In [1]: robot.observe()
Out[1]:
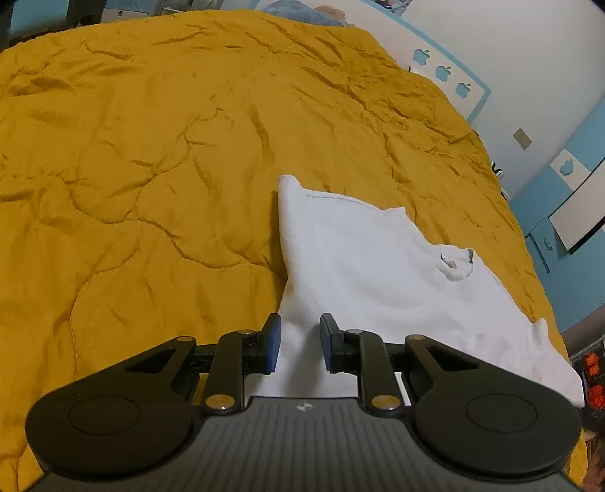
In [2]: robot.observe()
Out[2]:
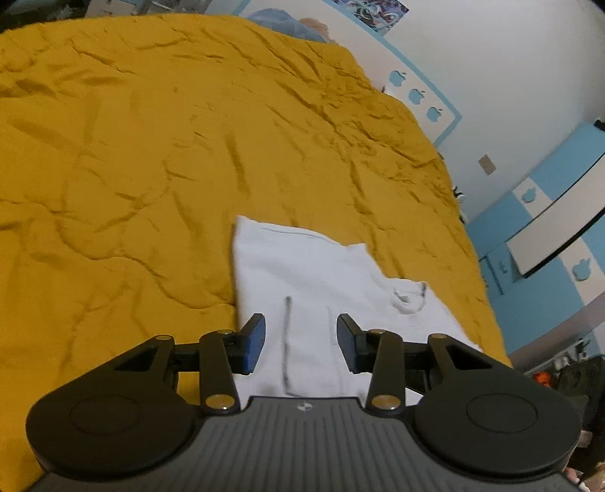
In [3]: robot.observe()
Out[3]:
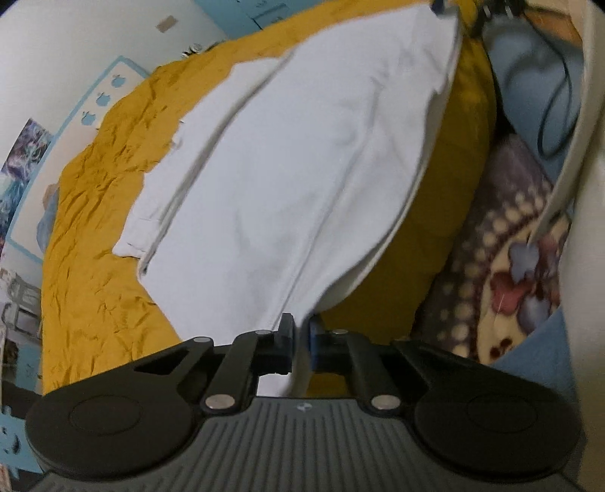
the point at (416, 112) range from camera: 18.1 cm
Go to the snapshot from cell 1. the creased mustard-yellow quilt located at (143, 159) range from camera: 23.8 cm
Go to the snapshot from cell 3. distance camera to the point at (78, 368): 41.5 cm
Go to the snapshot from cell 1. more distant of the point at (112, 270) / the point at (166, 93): The point at (166, 93)
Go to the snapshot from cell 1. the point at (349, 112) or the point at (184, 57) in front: The point at (184, 57)
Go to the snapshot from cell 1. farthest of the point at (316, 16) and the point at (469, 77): The point at (469, 77)
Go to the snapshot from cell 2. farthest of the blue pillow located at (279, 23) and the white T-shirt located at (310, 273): The blue pillow
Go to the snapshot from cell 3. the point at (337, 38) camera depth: 33.0 cm
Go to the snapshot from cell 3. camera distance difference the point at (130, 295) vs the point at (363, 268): 22.1 cm
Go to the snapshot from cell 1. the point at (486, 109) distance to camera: 144.2 cm
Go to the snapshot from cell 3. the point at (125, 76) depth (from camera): 144.1 cm
